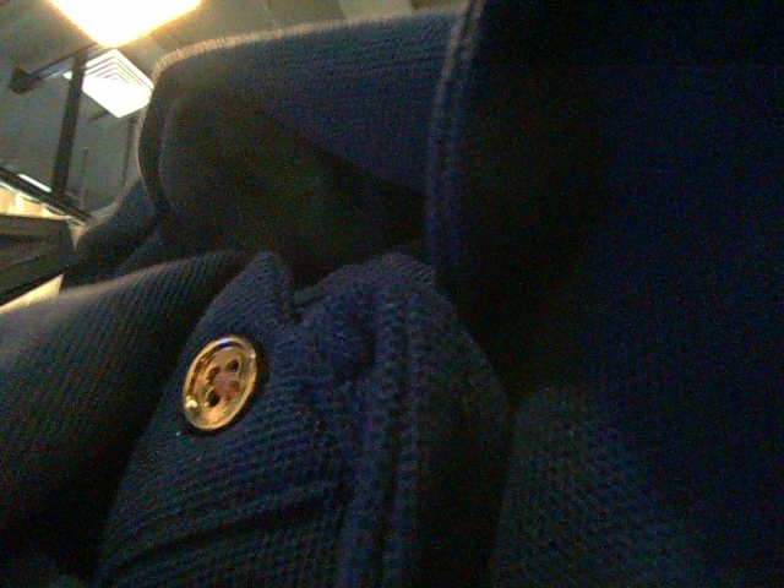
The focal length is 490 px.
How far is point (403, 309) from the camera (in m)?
0.06
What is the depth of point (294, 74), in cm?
6.9
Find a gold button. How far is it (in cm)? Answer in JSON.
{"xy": [222, 384], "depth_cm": 6.5}
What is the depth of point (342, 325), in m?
0.06
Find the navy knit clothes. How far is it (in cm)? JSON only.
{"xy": [404, 406], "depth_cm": 5.8}
